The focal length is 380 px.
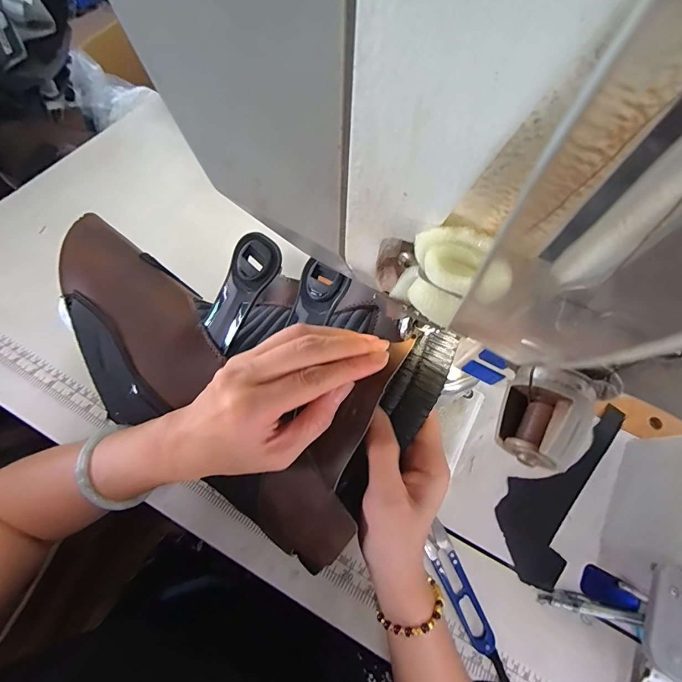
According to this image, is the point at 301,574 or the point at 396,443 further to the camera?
the point at 301,574

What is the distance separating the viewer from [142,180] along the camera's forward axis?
1.877 ft

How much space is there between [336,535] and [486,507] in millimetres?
216

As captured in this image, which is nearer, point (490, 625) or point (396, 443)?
point (396, 443)

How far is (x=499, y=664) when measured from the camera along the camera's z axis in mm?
326

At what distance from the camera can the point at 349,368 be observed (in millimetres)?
213

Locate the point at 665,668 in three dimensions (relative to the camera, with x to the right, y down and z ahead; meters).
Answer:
(0.223, 0.225, 0.260)

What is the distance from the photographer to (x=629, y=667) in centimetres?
34.0

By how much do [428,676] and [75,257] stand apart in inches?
15.63

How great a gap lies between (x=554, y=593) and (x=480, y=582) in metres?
0.070

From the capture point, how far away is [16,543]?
0.293 meters

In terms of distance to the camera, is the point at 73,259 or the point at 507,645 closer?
the point at 73,259

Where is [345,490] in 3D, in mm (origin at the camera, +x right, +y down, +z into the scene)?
(3, 92, 232)

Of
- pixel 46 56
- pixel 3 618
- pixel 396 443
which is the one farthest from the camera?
pixel 46 56

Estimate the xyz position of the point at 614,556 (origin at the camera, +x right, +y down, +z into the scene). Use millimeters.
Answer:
(266, 210, 369)

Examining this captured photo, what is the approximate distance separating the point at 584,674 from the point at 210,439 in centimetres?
39.5

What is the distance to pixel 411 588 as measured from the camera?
241 millimetres

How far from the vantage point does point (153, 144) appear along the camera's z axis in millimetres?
601

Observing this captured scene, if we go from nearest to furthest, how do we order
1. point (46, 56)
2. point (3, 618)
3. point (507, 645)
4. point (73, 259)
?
1. point (73, 259)
2. point (507, 645)
3. point (3, 618)
4. point (46, 56)

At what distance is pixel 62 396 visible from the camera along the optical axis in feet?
1.341

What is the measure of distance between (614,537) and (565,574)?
0.062 m

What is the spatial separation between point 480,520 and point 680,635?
15.4 centimetres

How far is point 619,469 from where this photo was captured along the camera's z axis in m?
0.399
